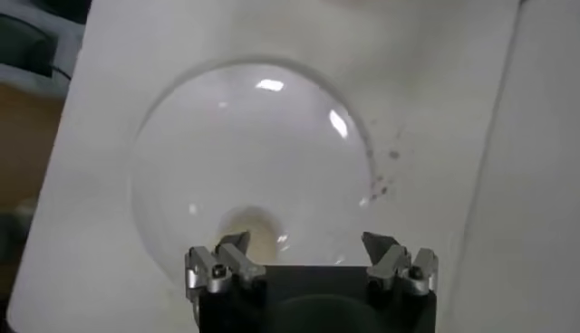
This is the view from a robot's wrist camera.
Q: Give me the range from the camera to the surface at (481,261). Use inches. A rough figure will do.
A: 17 inches
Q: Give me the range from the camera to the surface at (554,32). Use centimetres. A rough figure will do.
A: 40 centimetres
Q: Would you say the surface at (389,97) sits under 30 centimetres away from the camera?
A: No
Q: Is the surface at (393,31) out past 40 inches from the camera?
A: No
